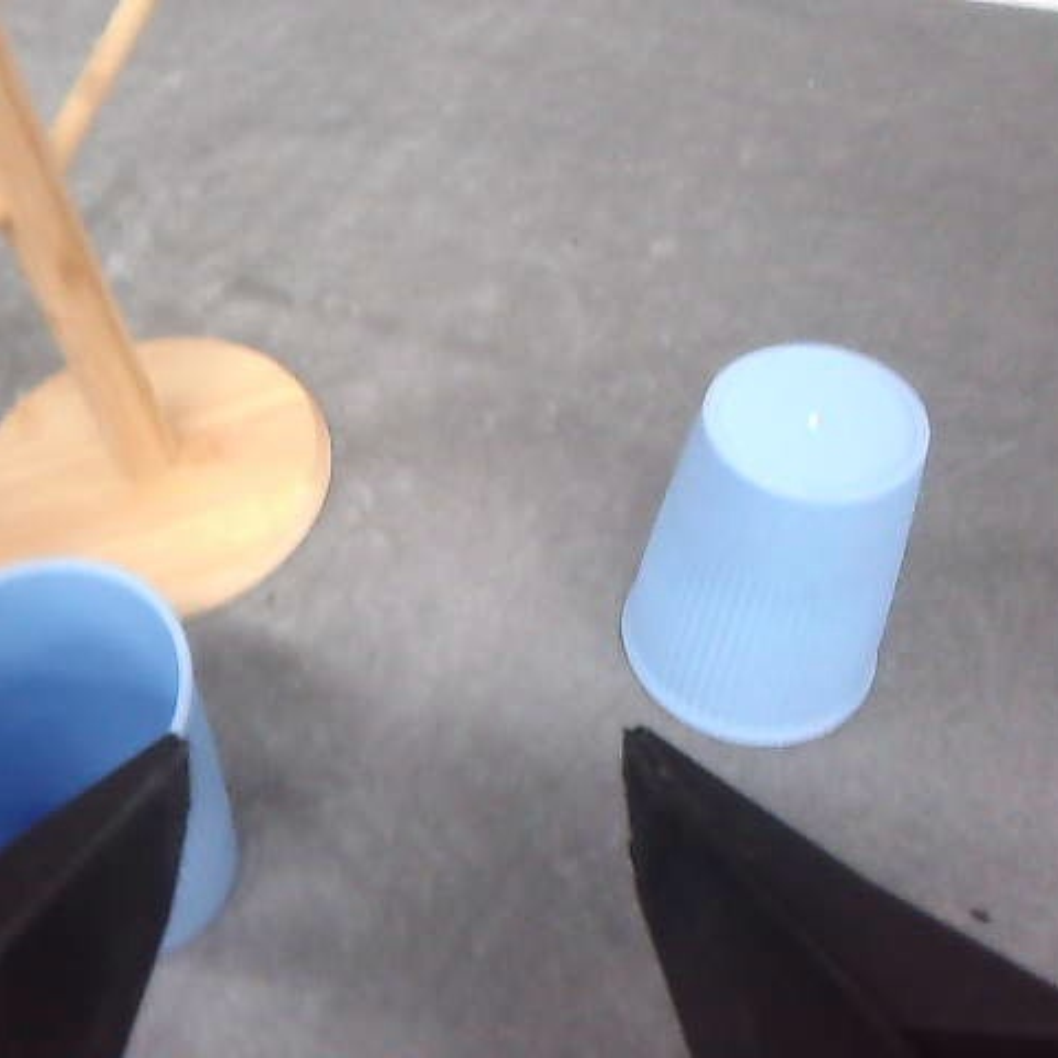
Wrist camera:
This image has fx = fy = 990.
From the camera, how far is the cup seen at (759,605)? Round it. 28 centimeters.
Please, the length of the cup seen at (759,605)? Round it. 13 centimeters.
